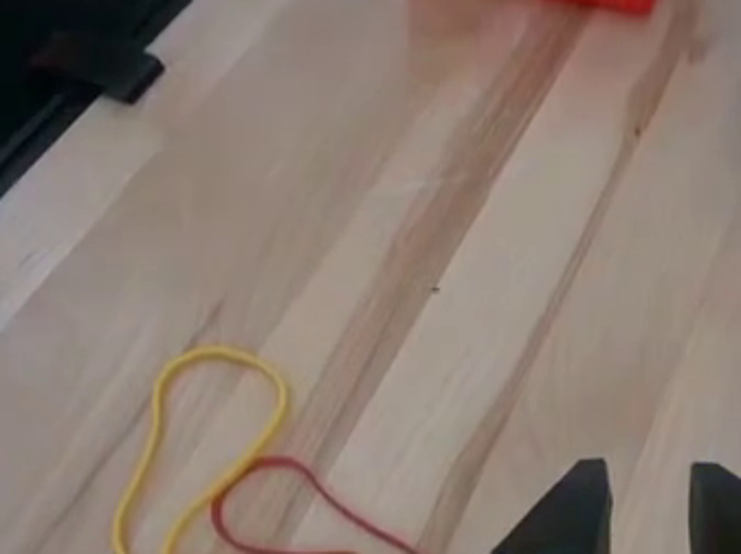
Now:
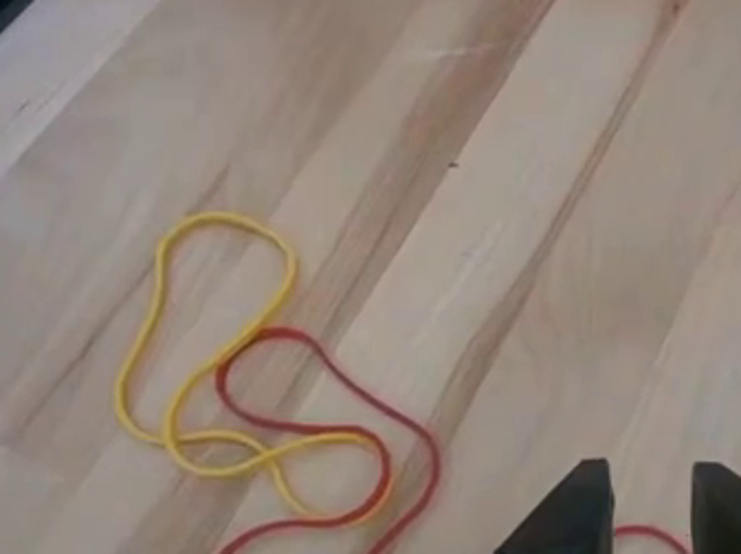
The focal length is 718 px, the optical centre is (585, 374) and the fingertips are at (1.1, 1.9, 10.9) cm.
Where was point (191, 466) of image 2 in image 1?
out of view
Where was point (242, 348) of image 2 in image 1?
[238, 478]
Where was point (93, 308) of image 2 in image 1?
[93, 446]
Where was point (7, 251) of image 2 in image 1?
[12, 393]
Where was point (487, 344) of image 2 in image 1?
[472, 461]
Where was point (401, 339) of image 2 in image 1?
[389, 462]
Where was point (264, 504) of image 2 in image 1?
out of view
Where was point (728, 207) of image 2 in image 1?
[698, 317]
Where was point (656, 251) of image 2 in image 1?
[631, 362]
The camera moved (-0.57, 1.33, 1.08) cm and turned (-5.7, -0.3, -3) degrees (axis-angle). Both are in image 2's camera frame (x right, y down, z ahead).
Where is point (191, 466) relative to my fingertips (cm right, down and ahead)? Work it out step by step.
Same point in image 1: out of view, so can't triangulate
Depth ≈ 21.2 cm
Right of the camera = (x − centre x) × depth ÷ focal length = (191 − 585) × 21.2 ÷ 718 = -11.6 cm
Down from the camera = (y − centre y) × depth ÷ focal length = (466 − 374) × 21.2 ÷ 718 = 2.7 cm
From the fingertips = (right, down, depth) − fingertips = (-11.6, 2.7, 21.2) − (1.1, 1.9, 10.9) = (-12.7, 0.8, 10.3) cm
Would closing now pinch that exact spot? no
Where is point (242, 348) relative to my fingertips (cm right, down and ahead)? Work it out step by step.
Same point in image 1: (238, 478)
Lens distortion: small
Corrected for the turn = (238, 478) rotated by (5.7, 0.3, 3) degrees = (242, 388)
Parallax in y = 388 − 348 = 40 px
Pixels from centre = 388 − 374 = 14 px
Depth = (focal length × move down − pixels from centre × move ahead) ÷ parallax = (718 × 1.33 − 14 × 1.08) ÷ 40 = (954.94 − 15.12) ÷ 40 = 939.82 ÷ 40 = 23.5 cm
Right of the camera = (x − centre x) × depth ÷ focal length = (242 − 585) × 23.5 ÷ 718 = -11.2 cm
Down from the camera = (y − centre y) × depth ÷ focal length = (348 − 374) × 23.5 ÷ 718 = -0.9 cm
From the fingertips = (right, down, depth) − fingertips = (-11.2, -0.9, 23.5) − (1.1, 1.9, 10.9) = (-12.3, -2.8, 12.6) cm
Would closing now pinch that exact spot? no
